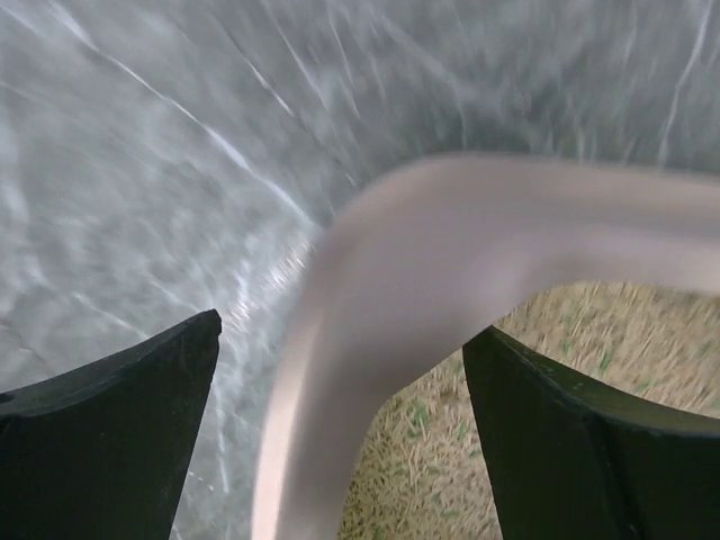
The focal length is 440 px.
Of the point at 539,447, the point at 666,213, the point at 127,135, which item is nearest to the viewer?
the point at 539,447

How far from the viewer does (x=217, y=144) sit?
0.821ft

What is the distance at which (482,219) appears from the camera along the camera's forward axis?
24.2cm

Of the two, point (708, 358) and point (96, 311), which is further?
point (96, 311)

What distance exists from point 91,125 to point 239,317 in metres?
0.140

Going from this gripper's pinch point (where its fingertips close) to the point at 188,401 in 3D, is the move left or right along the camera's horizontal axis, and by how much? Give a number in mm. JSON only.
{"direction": "left", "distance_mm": 42}

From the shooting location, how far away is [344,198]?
25.2cm

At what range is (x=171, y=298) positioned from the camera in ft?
0.874

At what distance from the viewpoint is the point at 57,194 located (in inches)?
10.22

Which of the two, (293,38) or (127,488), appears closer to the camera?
(127,488)

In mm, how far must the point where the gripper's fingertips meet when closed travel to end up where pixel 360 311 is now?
109

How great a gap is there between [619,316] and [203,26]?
279mm

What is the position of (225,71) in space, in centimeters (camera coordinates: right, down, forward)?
(-7.4, -11.2, 24.4)

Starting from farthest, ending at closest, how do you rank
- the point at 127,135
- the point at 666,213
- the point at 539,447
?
the point at 127,135 > the point at 666,213 > the point at 539,447

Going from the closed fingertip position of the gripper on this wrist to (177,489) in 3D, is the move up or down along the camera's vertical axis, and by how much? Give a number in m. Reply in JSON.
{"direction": "down", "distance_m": 0.041}

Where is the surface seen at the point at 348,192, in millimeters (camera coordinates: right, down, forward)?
(-6, -45, 251)

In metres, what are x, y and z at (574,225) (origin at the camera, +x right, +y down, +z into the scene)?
(0.116, -0.025, 0.235)

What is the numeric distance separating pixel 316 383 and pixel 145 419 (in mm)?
174

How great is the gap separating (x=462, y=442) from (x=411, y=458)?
3.2 cm

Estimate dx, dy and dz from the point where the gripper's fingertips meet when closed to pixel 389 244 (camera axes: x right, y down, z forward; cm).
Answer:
(2.4, -3.4, 10.2)

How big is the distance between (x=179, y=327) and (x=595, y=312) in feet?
0.705

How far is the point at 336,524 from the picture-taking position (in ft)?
0.871

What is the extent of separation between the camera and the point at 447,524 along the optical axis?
265 millimetres

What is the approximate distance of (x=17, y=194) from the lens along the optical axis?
261mm

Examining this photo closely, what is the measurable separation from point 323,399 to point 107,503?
18.7 cm

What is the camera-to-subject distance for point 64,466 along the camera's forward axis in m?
0.072
